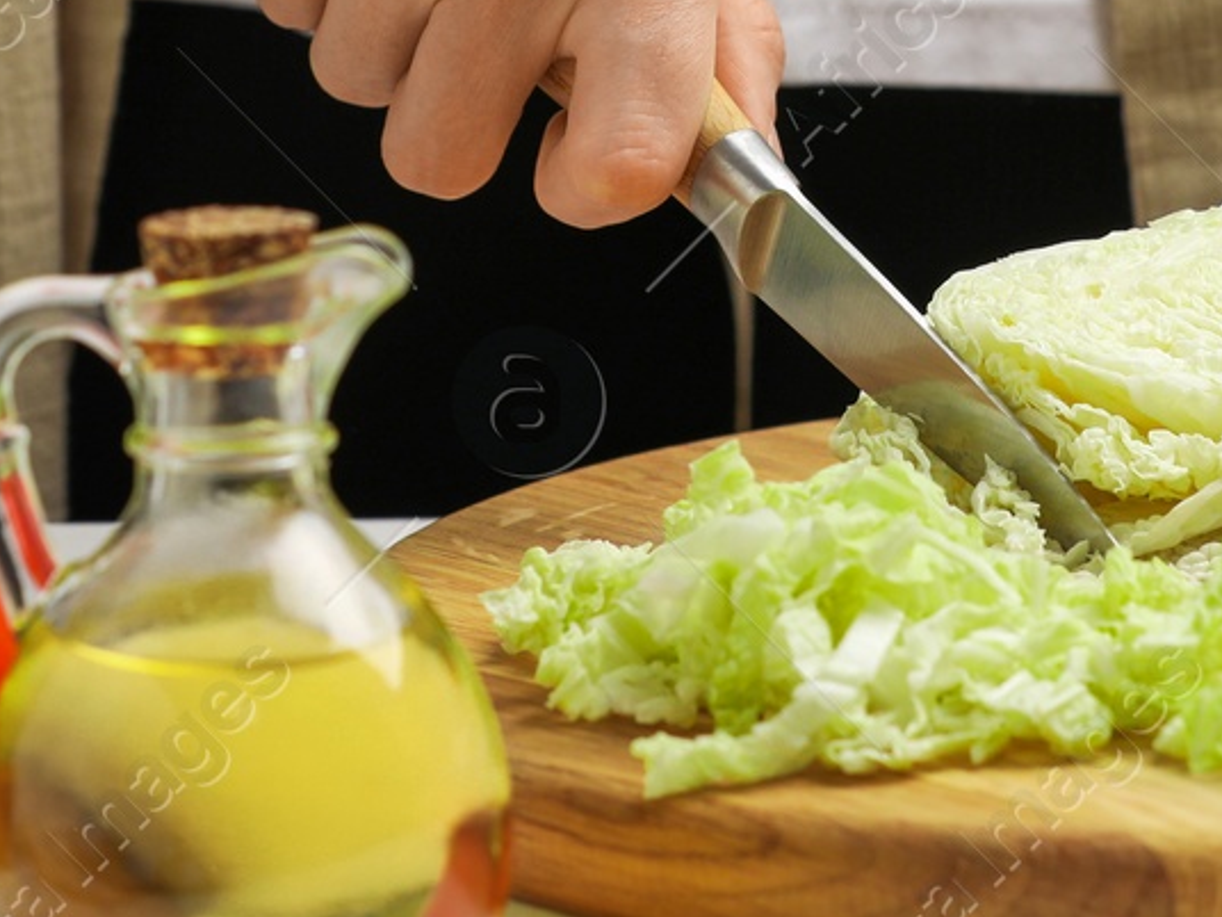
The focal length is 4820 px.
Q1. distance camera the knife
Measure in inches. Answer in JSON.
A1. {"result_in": 38.8}

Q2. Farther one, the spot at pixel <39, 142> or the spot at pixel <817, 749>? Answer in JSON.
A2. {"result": "spot at pixel <39, 142>"}

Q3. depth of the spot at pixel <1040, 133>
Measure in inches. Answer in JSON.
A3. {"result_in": 48.5}

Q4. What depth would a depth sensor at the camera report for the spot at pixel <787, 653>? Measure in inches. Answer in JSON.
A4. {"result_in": 34.0}

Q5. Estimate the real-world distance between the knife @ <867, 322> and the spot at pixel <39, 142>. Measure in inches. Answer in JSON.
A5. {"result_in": 12.1}

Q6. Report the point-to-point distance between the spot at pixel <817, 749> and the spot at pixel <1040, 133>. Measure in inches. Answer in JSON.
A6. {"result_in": 15.4}

